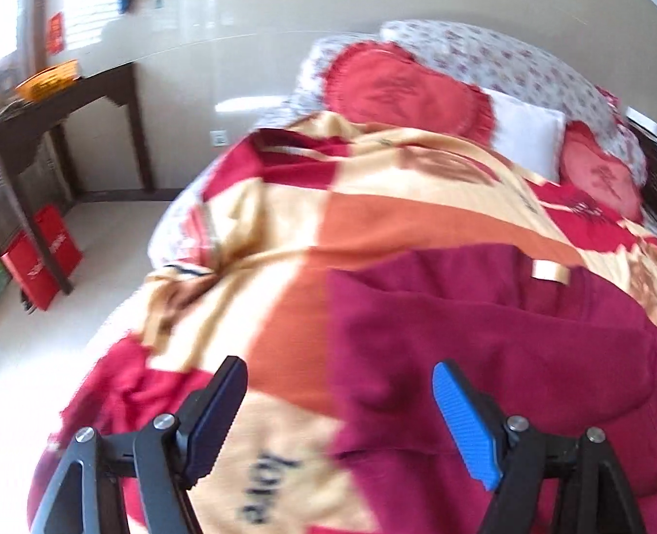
Input: The patterned bed blanket at <263, 251> — depth, in millimeters? Roughly is fine.
Output: about 292mm
Input: Where in the image do you see a white pillow, and how far from the camera (in millimeters)?
Output: <526, 137>, 605mm
Input: How far apart, point to point, are the surface at <224, 311> and the maroon garment at <497, 339>, in millimeters? Roughly is fine.
Output: about 227mm
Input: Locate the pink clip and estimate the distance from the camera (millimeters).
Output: I don't see a pink clip.
Input: Where in the image do you see a pale neck label, and how far from the camera (in millimeters)?
Output: <551, 272>, 240mm
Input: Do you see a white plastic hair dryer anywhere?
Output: no
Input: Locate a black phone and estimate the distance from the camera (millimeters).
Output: I don't see a black phone.
Input: Is the surface at <299, 278> more distant from the camera than 110mm?
Output: yes
